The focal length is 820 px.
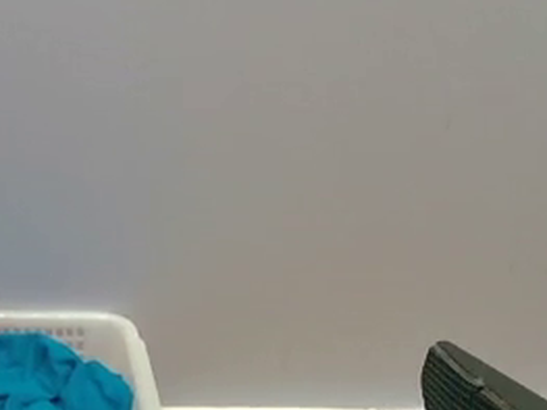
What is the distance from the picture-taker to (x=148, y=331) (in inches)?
33.00

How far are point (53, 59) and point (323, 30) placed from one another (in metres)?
0.252

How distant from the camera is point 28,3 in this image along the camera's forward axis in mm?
715

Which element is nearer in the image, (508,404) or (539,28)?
(508,404)

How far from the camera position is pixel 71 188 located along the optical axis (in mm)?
775

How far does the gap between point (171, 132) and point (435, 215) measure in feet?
0.957

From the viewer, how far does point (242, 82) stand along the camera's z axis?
0.778 meters

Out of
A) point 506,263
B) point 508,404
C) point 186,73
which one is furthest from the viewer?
point 506,263

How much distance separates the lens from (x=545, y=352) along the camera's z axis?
0.953 meters

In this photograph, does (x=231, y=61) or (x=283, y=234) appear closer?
(x=231, y=61)

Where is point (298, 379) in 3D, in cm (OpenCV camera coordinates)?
(2.7, 19.3, 89.4)

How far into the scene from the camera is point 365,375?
91.0 cm

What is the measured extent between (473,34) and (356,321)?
0.317 meters

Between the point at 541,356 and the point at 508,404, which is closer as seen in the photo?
the point at 508,404

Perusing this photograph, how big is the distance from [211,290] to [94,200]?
0.153 meters

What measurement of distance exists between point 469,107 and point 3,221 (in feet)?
1.552

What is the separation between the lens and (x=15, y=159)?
0.754 meters

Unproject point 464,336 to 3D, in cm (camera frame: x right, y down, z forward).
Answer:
(21.4, 14.8, 92.1)

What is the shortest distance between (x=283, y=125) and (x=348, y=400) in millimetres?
327

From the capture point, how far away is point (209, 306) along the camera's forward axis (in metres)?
0.844

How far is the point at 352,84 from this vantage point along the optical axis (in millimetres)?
802

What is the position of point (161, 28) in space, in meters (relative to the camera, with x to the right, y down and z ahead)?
(-0.103, -0.160, 0.746)

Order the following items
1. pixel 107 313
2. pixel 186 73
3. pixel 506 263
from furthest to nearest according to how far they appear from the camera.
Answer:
pixel 506 263 → pixel 107 313 → pixel 186 73
